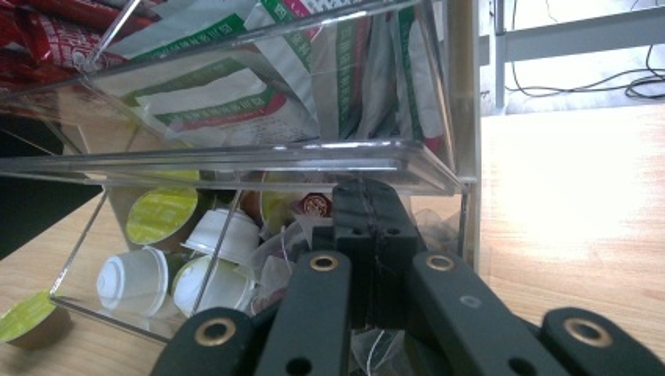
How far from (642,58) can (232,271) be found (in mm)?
2280

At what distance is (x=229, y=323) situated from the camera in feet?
0.191

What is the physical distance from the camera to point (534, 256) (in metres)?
0.249

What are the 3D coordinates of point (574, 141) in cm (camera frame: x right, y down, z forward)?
(25.2, -4.9, 34.9)

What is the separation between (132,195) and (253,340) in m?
0.250

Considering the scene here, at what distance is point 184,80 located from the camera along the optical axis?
0.118 metres

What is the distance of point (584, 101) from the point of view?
5.123ft

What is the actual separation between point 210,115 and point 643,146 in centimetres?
38.5

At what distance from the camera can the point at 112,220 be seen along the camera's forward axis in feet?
0.873

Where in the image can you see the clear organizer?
(438, 168)

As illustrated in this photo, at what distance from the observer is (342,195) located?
0.110 m

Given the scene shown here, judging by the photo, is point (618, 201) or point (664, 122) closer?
point (618, 201)

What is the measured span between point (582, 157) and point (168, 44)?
1.192ft

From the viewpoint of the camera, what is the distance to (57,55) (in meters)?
0.126

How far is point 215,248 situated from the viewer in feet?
0.669

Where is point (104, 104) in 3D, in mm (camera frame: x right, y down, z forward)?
(-101, -38, 150)

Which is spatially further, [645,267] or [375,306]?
[645,267]

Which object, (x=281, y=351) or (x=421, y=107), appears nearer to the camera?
(x=281, y=351)
